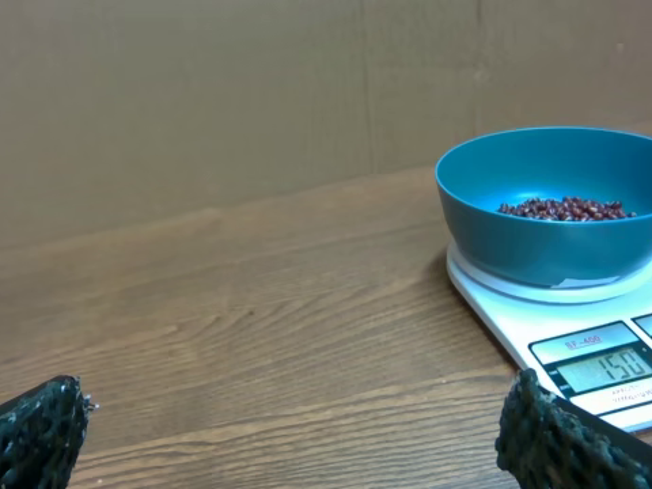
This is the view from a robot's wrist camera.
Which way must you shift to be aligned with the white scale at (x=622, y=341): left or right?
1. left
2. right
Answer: 2. right
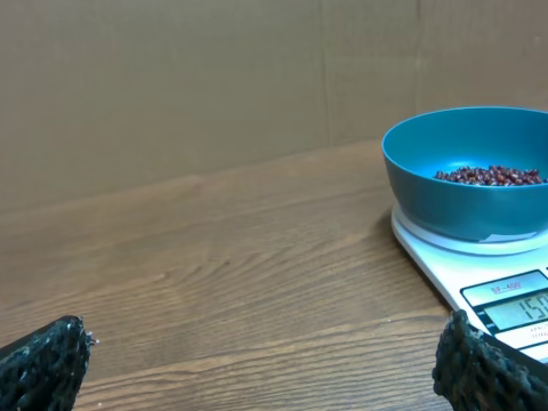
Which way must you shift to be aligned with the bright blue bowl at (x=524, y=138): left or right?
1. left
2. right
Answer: 2. right
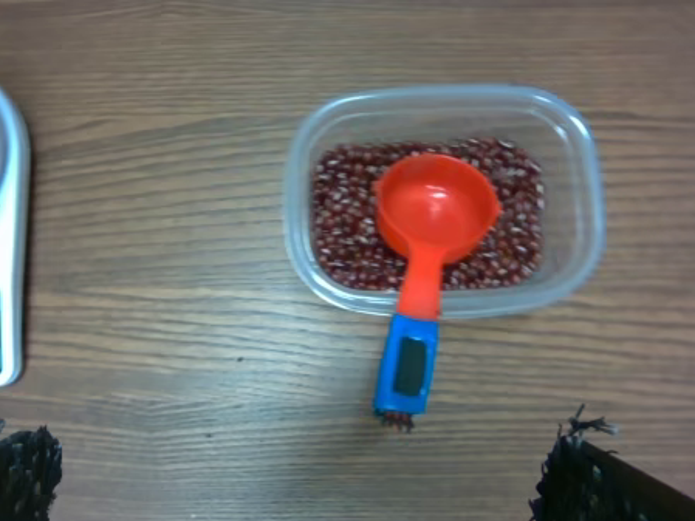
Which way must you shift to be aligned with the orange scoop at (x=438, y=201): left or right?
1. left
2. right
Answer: 2. right
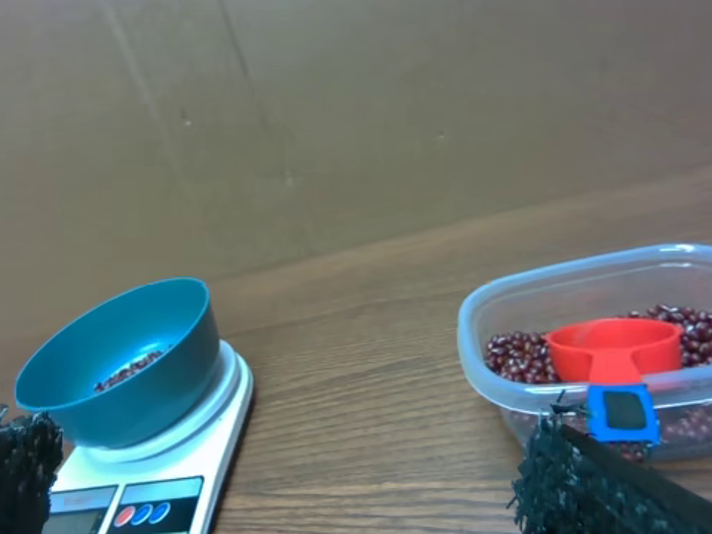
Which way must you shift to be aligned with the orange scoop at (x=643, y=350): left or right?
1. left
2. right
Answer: 2. right
